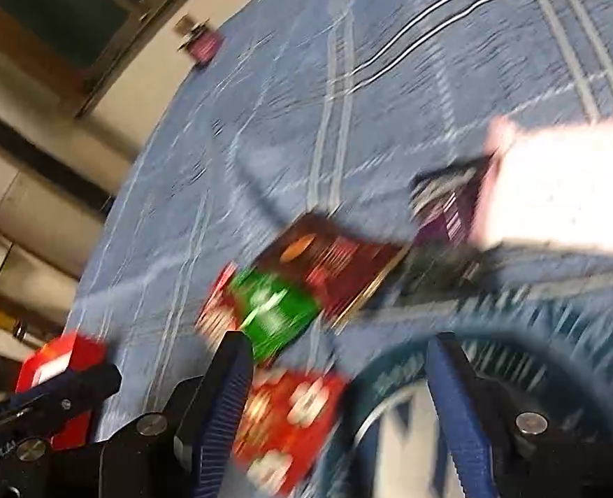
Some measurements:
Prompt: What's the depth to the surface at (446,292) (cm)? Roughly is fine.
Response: About 16 centimeters from the camera.

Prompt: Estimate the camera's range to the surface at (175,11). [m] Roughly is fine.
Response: It's roughly 1.40 meters from the lens.

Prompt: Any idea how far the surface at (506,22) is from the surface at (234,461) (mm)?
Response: Straight line: 257 millimeters.

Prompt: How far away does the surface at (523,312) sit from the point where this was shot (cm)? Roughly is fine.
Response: Depth: 13 centimeters.

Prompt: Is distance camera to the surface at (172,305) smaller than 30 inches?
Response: Yes

